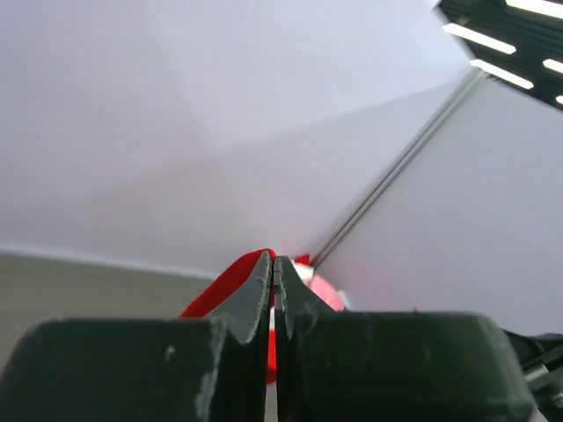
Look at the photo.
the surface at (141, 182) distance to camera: 78.8 cm
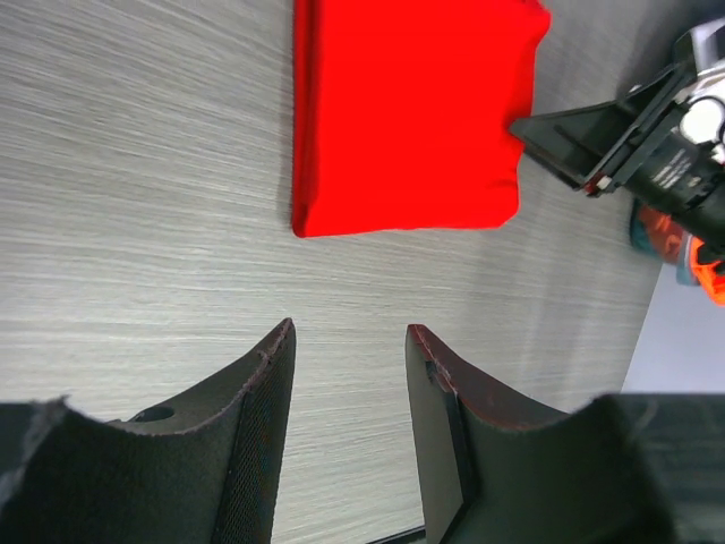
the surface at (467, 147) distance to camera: 37.2 cm
